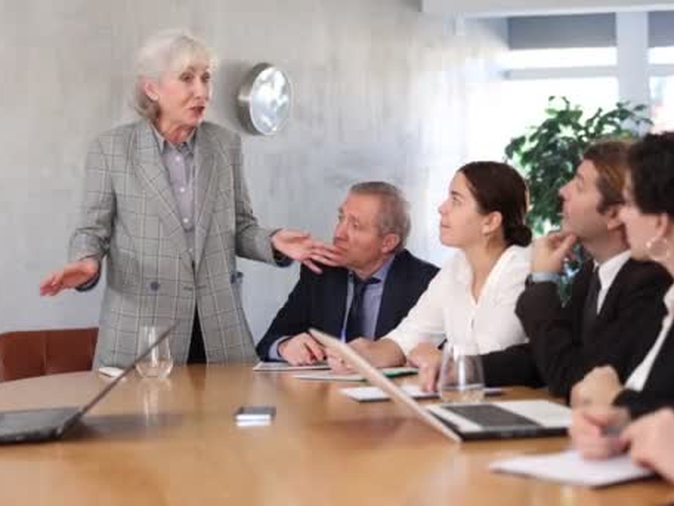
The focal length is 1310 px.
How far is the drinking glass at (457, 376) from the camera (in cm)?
269.9
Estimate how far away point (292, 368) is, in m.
3.752
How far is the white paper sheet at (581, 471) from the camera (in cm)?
194.0
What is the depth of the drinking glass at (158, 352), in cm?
343.8
